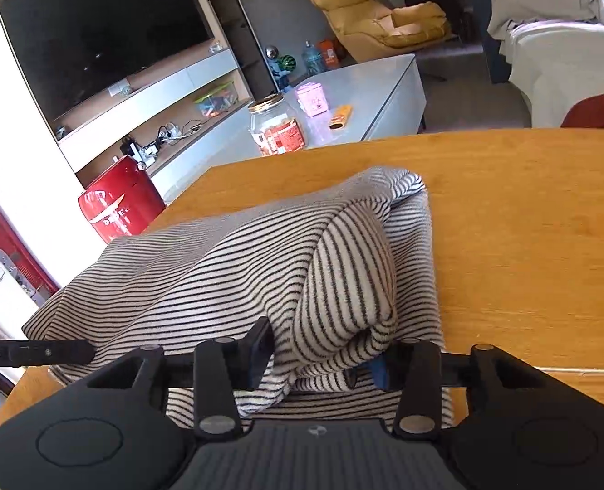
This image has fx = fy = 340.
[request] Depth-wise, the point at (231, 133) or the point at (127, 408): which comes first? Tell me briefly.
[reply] It looks like the point at (127, 408) is nearer.
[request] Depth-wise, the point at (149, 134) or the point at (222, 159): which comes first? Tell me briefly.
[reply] It looks like the point at (222, 159) is nearer.
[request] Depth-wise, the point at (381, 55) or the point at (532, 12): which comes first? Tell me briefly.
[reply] It looks like the point at (532, 12) is nearer.
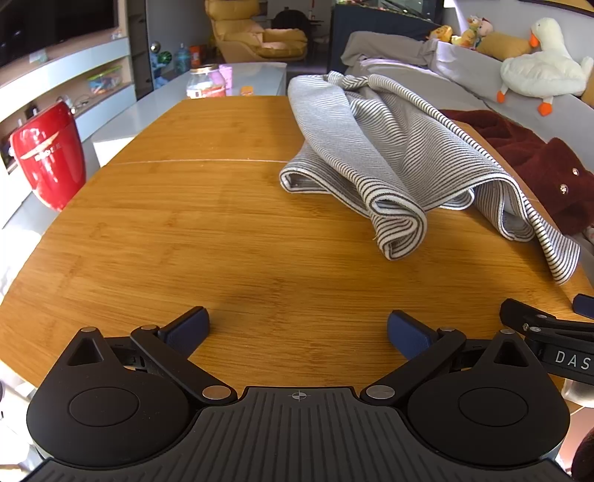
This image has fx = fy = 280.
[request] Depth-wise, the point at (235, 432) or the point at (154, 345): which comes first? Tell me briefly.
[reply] It looks like the point at (235, 432) is nearer.
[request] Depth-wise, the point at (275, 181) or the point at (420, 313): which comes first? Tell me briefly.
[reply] It looks like the point at (420, 313) is nearer.
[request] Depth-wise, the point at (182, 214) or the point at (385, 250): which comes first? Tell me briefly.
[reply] It looks like the point at (385, 250) is nearer.
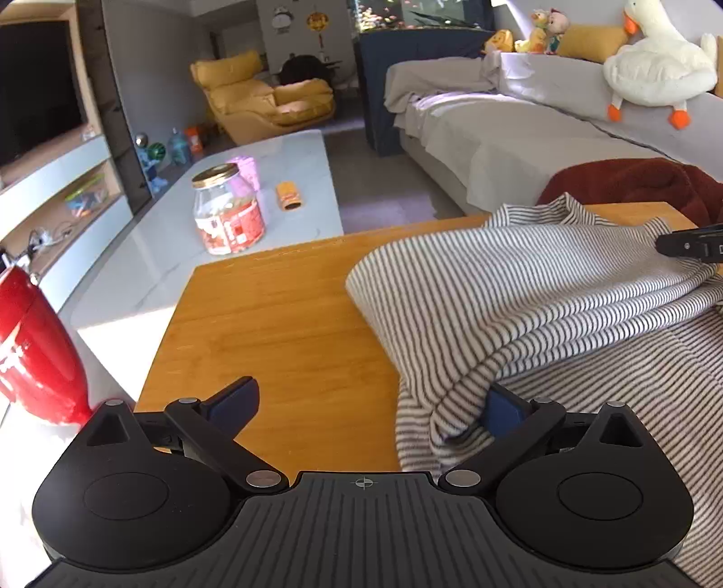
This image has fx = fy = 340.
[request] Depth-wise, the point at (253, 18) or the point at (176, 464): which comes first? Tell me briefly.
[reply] It looks like the point at (176, 464) is nearer.
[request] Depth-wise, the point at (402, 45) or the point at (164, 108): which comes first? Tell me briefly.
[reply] It looks like the point at (402, 45) is nearer.
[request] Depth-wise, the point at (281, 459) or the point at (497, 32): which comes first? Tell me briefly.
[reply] It looks like the point at (281, 459) is nearer.
